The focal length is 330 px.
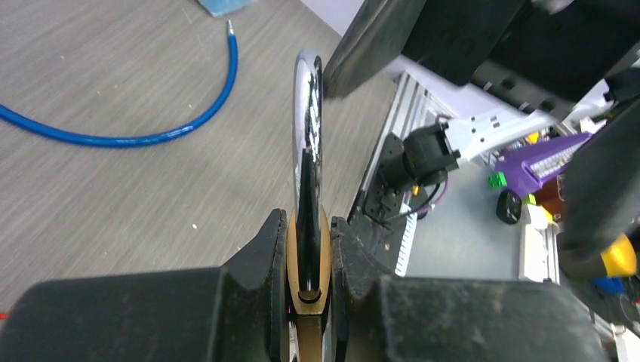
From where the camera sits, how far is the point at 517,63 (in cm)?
15.1

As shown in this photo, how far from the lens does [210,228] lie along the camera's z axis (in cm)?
41.3

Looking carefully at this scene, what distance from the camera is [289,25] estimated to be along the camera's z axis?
2.068 ft

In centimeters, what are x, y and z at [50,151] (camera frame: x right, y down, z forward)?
(-29.5, -3.4, 35.4)

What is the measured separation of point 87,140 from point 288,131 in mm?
273

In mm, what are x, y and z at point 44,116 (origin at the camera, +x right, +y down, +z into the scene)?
(-310, -73, 363)

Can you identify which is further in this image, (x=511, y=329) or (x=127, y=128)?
(x=127, y=128)

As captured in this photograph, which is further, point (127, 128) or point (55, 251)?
point (127, 128)

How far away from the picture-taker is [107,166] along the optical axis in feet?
1.239

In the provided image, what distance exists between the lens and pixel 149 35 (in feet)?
1.531

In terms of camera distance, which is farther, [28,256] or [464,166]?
[464,166]

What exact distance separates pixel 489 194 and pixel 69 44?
0.835 m

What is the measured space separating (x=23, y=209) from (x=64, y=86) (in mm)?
154

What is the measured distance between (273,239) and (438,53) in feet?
0.385

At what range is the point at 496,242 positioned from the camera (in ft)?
2.360

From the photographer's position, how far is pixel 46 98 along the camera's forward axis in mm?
370

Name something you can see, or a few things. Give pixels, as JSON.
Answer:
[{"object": "blue cable", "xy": [114, 141]}]

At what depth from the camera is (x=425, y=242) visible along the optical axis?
0.603 meters
